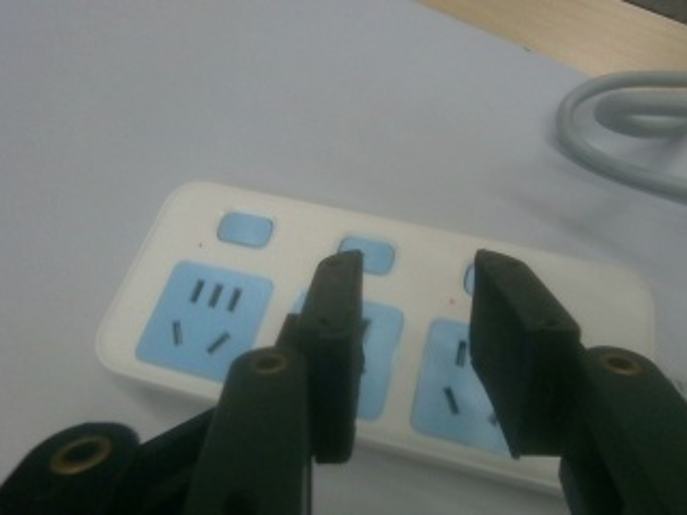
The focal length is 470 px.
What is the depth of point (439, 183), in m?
0.20
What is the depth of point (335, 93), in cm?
22.4
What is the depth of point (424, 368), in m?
0.14
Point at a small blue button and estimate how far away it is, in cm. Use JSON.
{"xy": [245, 230], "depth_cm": 15.8}
